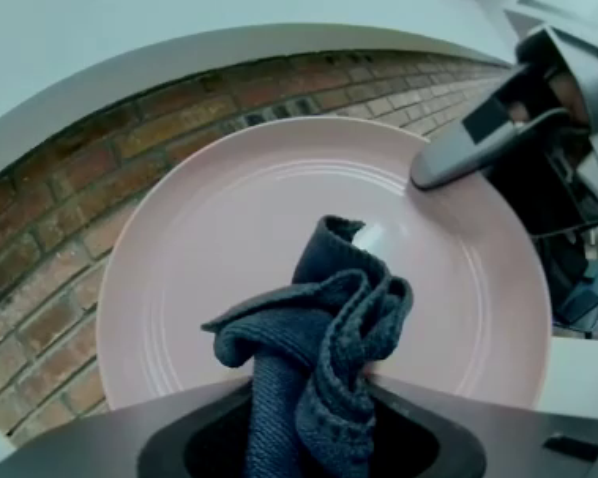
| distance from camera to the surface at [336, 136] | 173 millimetres |
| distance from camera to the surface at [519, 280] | 121 millimetres |
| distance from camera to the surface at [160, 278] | 147 millimetres |
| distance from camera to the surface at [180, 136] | 385 millimetres |
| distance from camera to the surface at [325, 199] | 166 millimetres |
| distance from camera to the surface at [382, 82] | 682 millimetres |
